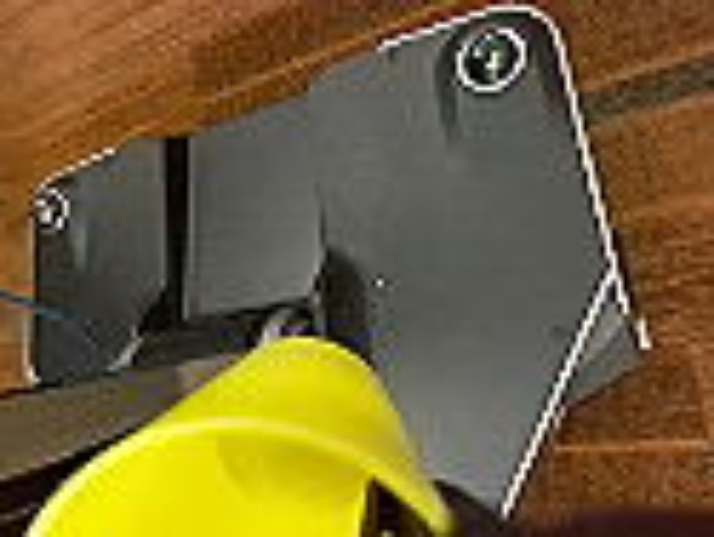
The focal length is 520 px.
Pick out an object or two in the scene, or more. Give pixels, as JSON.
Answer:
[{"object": "yellow bowl", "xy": [265, 448]}]

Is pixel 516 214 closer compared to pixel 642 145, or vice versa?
pixel 516 214

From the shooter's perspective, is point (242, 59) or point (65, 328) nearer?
point (65, 328)

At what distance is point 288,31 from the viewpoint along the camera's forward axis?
0.82 m

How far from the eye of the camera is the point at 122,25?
96.0cm

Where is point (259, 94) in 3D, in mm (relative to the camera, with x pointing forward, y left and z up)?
(836, 159, 285)

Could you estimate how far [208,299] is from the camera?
1.818 ft

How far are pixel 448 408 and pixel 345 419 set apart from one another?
0.32m

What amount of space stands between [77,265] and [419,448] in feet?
1.44

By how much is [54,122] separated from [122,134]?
0.20 m

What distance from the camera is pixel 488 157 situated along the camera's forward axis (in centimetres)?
43.0

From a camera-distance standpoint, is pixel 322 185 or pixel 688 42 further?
pixel 688 42

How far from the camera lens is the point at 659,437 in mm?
625

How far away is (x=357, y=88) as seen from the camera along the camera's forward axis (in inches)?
19.06

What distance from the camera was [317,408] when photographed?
0.369ft

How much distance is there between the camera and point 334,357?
0.17 m

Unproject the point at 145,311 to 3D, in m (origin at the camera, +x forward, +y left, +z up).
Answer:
(0.535, 0.224, -0.045)

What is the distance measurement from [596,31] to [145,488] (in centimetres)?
73.4
